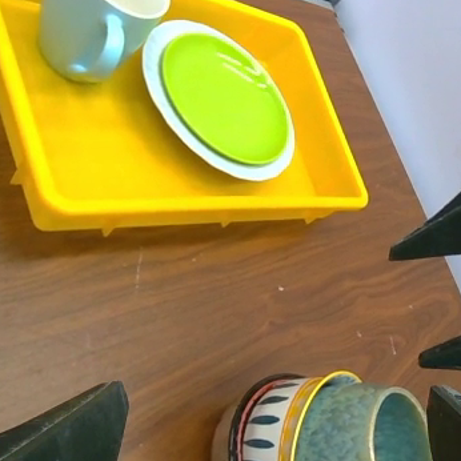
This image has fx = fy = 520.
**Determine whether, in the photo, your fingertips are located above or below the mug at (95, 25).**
The fingertips appear below the mug at (95, 25) in the photo.

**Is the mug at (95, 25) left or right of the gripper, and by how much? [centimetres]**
14.7 centimeters left, approximately.

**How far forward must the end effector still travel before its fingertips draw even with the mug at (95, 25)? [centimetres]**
Approx. 34.1 centimeters.

